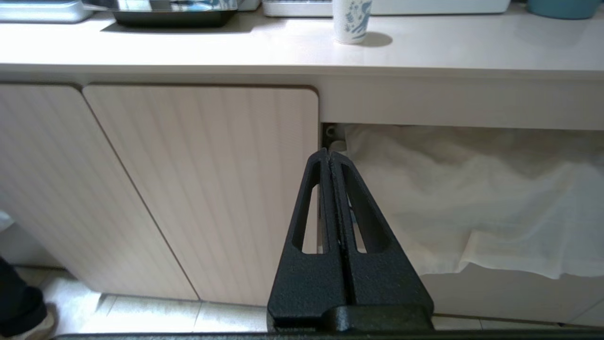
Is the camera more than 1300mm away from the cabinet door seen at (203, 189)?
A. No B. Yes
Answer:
A.
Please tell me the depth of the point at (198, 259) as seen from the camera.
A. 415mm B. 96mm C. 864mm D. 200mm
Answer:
C.
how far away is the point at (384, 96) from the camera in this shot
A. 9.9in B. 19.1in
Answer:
B.
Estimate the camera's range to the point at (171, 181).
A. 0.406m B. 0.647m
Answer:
B.
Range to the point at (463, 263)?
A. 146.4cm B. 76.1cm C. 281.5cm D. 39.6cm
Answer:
B.
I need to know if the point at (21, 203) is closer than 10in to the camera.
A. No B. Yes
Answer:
A.
